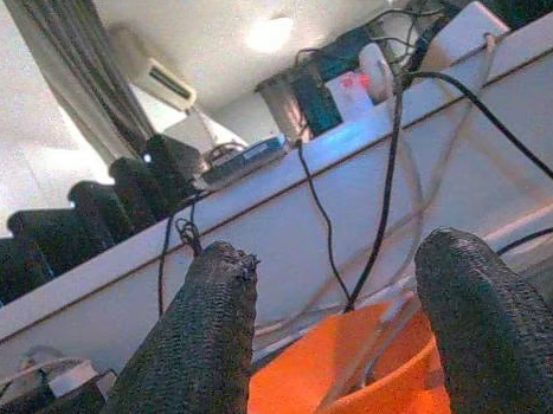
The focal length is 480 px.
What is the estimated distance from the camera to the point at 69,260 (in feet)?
2.137

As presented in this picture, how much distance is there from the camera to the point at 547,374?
0.188 feet

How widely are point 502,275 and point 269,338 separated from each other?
496 millimetres

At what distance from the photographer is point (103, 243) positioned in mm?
642

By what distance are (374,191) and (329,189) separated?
0.168 ft

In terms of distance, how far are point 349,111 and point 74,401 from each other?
18.06 inches

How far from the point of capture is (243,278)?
8.9 centimetres

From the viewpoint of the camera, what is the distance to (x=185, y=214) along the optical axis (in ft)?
1.839

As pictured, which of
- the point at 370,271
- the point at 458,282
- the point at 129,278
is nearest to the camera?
the point at 458,282

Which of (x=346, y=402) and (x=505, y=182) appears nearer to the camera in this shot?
(x=346, y=402)

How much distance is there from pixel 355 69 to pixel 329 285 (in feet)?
0.883

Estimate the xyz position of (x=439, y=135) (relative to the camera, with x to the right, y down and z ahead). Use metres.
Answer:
(0.184, -0.080, 0.525)

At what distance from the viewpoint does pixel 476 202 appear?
529 mm

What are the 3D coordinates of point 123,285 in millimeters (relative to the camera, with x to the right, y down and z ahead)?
(-187, 98, 590)

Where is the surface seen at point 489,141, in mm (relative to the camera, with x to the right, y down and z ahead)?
(241, -74, 523)

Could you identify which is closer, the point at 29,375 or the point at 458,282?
the point at 458,282

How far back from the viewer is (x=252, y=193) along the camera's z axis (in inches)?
21.73

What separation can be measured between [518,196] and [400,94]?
0.179m

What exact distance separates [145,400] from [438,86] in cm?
52.3

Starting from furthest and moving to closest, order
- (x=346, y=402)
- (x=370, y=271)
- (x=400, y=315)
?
(x=370, y=271)
(x=400, y=315)
(x=346, y=402)

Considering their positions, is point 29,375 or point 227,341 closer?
point 227,341

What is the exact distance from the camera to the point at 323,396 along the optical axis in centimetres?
36.5

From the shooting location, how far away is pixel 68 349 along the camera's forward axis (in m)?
0.612
